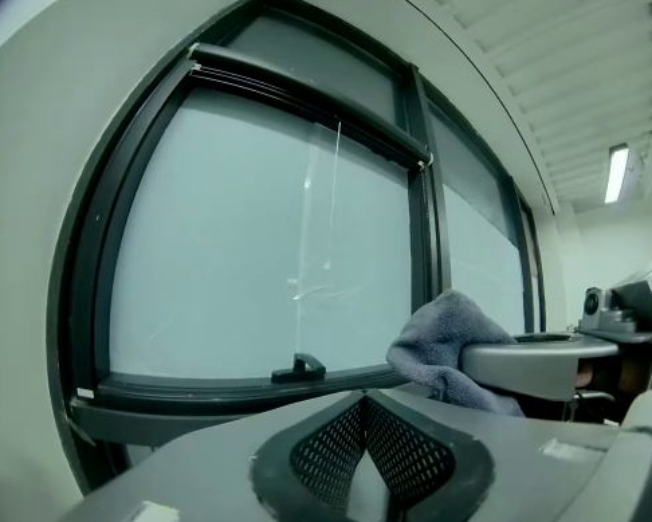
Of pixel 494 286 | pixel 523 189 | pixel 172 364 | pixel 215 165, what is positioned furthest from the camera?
pixel 523 189

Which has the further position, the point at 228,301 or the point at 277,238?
the point at 277,238

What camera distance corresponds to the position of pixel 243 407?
0.286 meters

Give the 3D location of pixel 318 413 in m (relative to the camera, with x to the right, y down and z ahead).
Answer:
(-0.005, 0.067, 0.075)

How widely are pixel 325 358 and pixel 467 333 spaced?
1.274 ft

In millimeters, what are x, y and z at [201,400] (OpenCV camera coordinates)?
(-212, 222, 267)

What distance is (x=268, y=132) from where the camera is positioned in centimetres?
49.8

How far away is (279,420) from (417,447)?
5.7 cm

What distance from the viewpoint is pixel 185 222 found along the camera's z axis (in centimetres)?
38.2

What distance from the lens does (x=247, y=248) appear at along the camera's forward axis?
427 millimetres

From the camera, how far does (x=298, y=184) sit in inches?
20.01

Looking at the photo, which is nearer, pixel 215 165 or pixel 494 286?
pixel 215 165

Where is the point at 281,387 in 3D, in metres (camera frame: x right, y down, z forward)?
(-0.090, 0.235, 0.339)

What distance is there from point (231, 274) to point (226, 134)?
13.54 inches

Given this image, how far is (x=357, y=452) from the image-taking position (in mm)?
81

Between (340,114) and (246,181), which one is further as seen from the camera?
(340,114)

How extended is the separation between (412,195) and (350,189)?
0.254 meters

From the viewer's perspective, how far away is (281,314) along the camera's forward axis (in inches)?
16.92

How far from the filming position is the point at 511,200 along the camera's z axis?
4.699 ft

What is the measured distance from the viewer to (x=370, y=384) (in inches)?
15.81

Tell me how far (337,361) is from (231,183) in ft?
1.604

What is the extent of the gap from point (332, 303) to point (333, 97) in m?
0.563

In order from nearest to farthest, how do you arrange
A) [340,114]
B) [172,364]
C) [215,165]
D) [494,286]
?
[172,364], [215,165], [340,114], [494,286]
